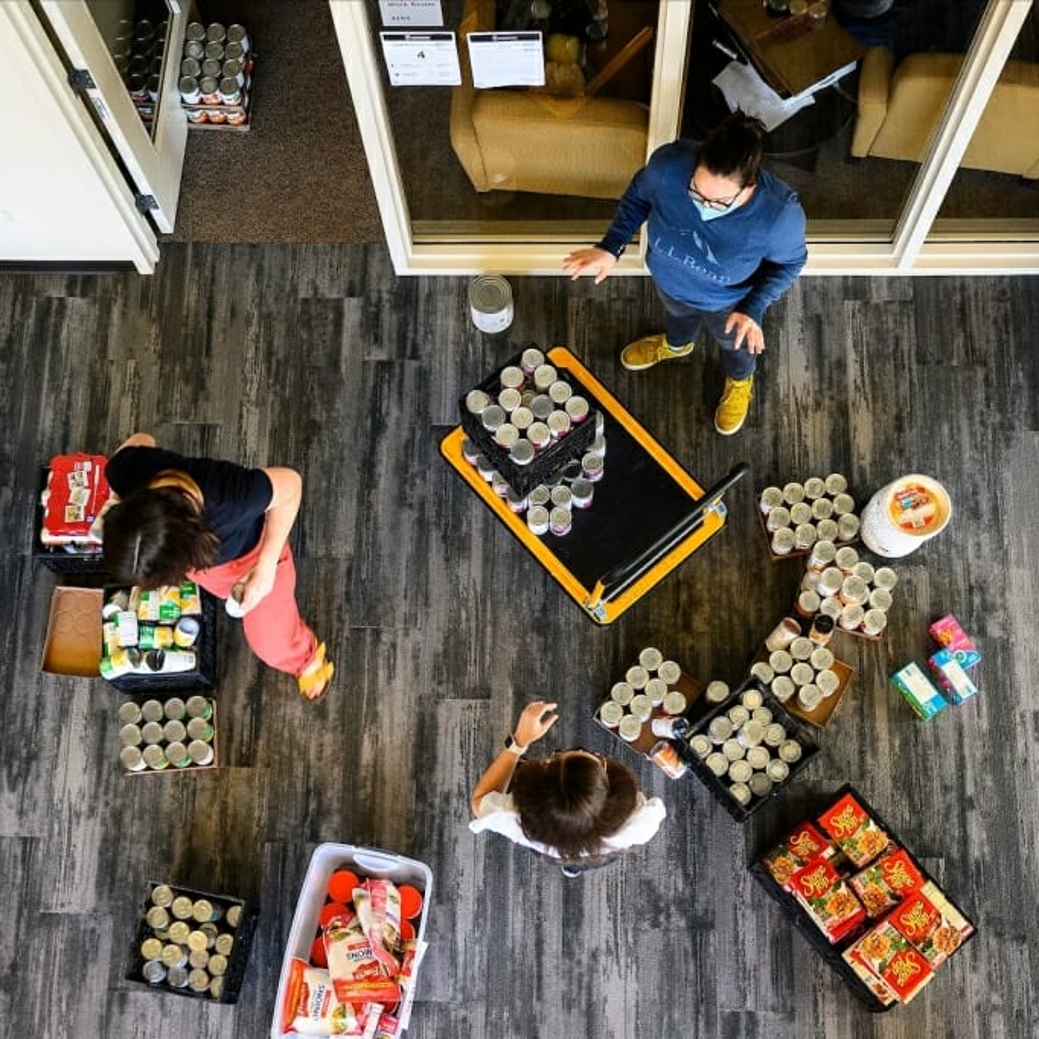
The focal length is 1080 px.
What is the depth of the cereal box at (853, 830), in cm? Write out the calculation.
Edge pixels: (830, 806), (876, 858)
True span ≈ 24.7 cm
Span in pixels = sqrt((876 - 830)^2 + (858 - 806)^2) = 69 px
Distance from the camera = focal length * true span / span in pixels = 1080 * 24.7 / 69 = 386.6 cm
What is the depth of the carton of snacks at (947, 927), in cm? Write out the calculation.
Edge pixels: (920, 890), (966, 940)
True span ≈ 23.4 cm
Span in pixels = sqrt((966 - 920)^2 + (940 - 890)^2) = 68 px
Distance from the camera = focal length * true span / span in pixels = 1080 * 23.4 / 68 = 371.6 cm
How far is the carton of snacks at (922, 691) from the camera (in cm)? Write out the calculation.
Edge pixels: (899, 669), (937, 715)
True span ≈ 22.4 cm
Span in pixels = sqrt((937 - 899)^2 + (715 - 669)^2) = 60 px
Distance from the camera = focal length * true span / span in pixels = 1080 * 22.4 / 60 = 403.2 cm
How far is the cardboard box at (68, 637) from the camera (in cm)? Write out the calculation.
Edge pixels: (77, 587), (69, 676)
True span ≈ 34.4 cm
Span in pixels = sqrt((77 - 69)^2 + (676 - 587)^2) = 89 px
Distance from the camera = focal length * true span / span in pixels = 1080 * 34.4 / 89 = 417.4 cm
